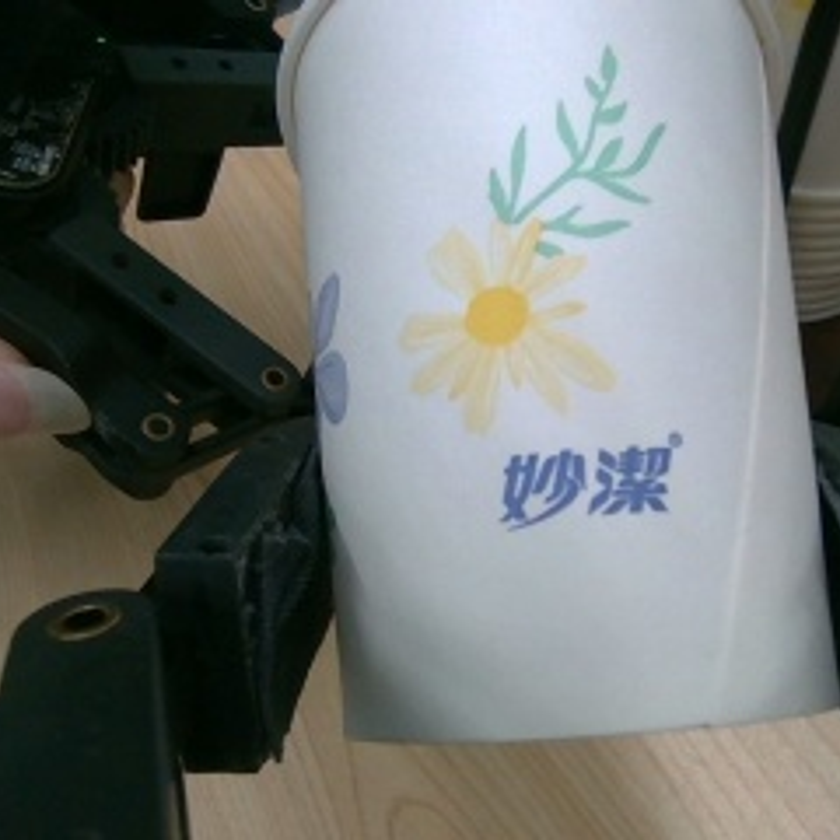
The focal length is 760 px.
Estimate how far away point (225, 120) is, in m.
0.164
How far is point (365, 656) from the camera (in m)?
0.079
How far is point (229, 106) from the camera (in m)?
0.162
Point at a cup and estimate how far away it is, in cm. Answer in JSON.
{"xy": [561, 386], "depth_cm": 7.2}
